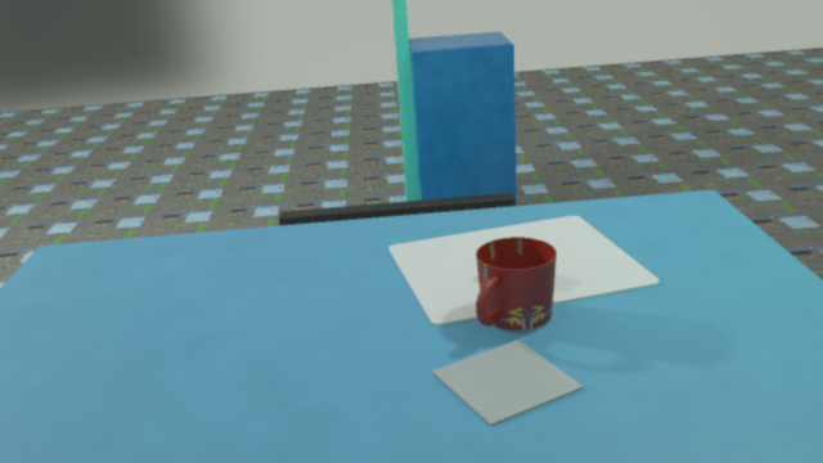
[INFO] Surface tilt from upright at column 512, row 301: 4°
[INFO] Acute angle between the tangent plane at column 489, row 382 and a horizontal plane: 0°
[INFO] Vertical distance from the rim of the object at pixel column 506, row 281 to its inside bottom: 6.5 centimeters
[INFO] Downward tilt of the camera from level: 23°
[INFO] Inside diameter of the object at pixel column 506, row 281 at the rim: 7.6 centimeters
